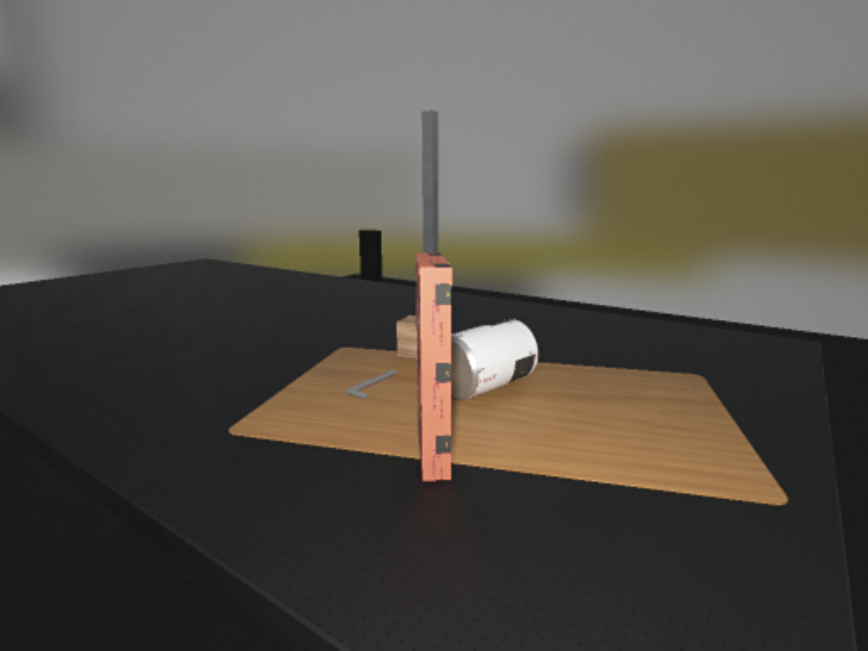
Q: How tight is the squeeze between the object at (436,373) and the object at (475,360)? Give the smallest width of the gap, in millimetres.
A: 65 millimetres
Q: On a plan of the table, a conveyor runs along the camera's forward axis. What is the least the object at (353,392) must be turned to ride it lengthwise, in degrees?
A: 37°
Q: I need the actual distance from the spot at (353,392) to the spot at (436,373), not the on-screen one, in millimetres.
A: 214 millimetres
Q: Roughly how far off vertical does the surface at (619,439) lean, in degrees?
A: 90°
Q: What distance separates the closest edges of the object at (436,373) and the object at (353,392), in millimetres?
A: 103 millimetres
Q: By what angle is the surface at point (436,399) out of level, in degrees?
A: 90°
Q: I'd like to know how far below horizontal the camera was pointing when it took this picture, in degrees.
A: 16°
